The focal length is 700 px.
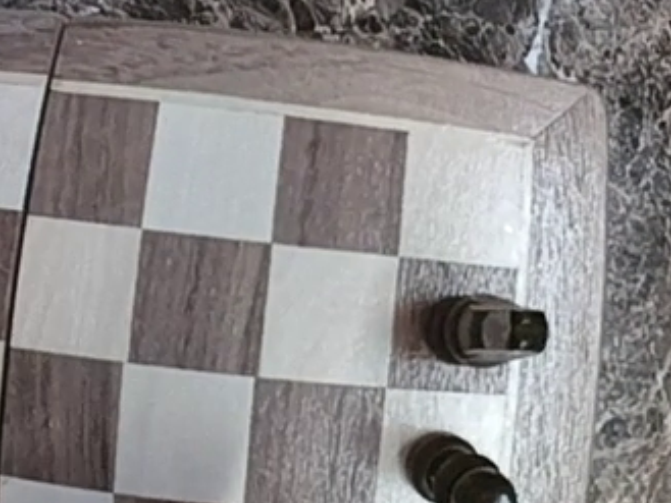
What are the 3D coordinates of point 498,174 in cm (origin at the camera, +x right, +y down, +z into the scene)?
(4.0, -1.9, 16.9)

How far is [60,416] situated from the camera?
0.149m

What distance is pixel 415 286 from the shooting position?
0.535ft

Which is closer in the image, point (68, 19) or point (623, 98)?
point (68, 19)

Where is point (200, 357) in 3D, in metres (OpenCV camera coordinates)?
(-0.030, 0.024, 0.155)

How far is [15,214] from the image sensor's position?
0.152 metres

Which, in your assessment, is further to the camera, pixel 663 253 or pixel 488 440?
pixel 663 253

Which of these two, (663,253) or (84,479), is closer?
(84,479)

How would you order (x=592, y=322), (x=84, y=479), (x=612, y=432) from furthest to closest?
1. (x=612, y=432)
2. (x=592, y=322)
3. (x=84, y=479)

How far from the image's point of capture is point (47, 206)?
15.3 centimetres

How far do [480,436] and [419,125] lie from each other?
7.6 cm

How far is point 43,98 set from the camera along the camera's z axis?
15.6 centimetres

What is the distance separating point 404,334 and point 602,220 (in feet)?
0.197

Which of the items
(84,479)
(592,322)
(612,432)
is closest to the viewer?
(84,479)

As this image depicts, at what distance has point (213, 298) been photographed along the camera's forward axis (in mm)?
156

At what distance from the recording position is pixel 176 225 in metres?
0.157

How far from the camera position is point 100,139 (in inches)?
6.17

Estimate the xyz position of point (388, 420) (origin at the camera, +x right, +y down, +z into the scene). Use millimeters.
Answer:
(12, 39, 159)

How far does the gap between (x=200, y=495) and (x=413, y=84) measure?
0.361ft

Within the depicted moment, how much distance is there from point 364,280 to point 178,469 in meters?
0.061

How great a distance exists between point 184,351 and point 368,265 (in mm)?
46

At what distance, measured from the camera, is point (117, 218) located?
6.12 inches

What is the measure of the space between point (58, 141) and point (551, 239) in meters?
0.122
